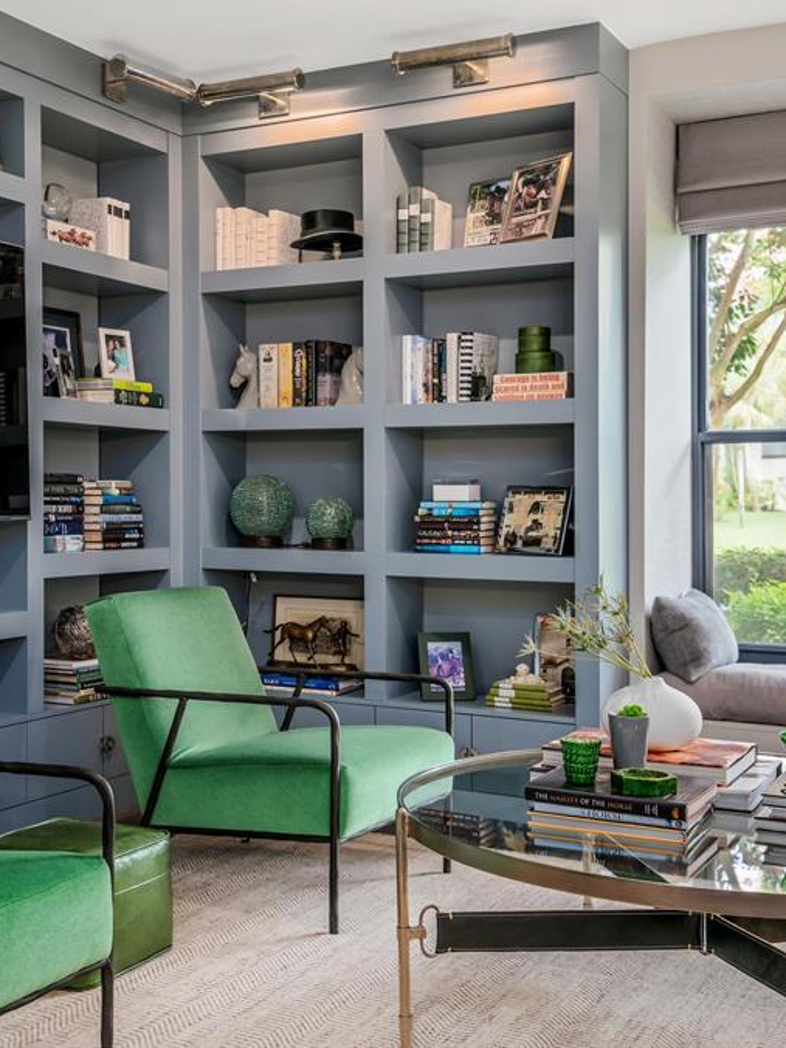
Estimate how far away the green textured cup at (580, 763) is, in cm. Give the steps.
Edge pixels: (580, 733), (580, 786)
True size ≈ 10.3 cm
Apparent size = 786 - 733 = 53 px
Focal length ≈ 1320 px
Depth = focal length × true size / apparent size = 1320 × 10.3 / 53 = 256.5 cm
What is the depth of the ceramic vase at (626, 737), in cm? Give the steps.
Edge pixels: (628, 706), (634, 768)
True size ≈ 12.6 cm
Apparent size = √((634 - 628)² + (768 - 706)²) = 62 px
Depth = focal length × true size / apparent size = 1320 × 12.6 / 62 = 268.3 cm
